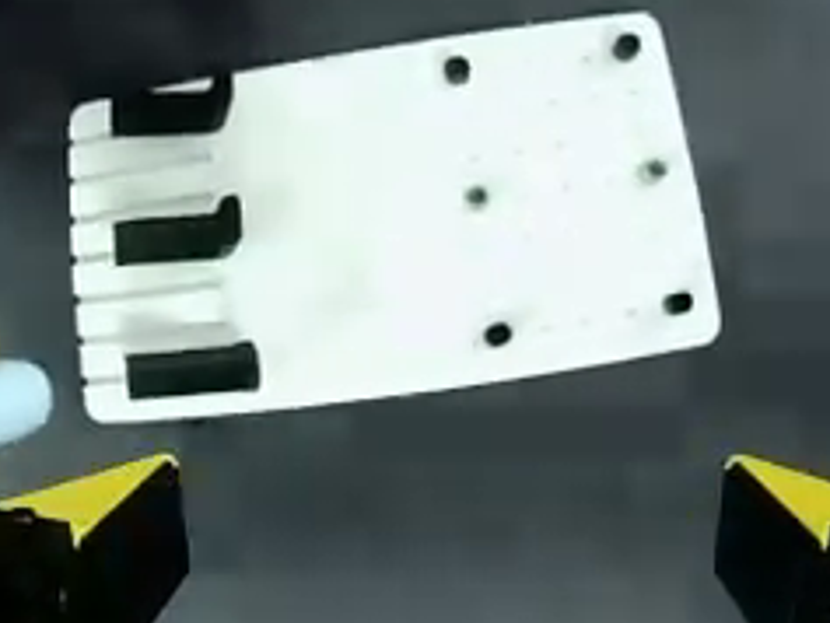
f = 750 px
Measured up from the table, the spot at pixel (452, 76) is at 1.5 cm.
